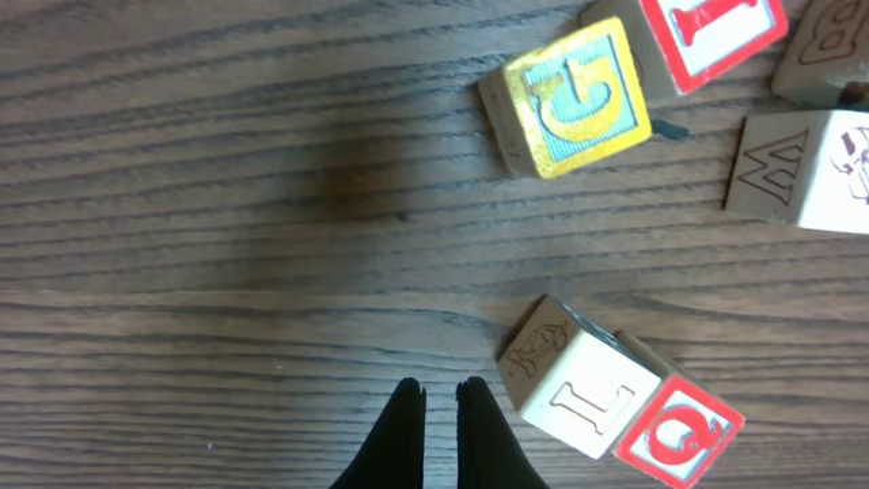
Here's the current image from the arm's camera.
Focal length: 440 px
Q: Would you say the pale lettered cube @ (x=580, y=385) is left or right of the gripper?
A: Right.
Q: Would the gripper still be short of the pale lettered cube @ (x=580, y=385) after advancing 1 centimeter in the direction it points?
A: Yes.
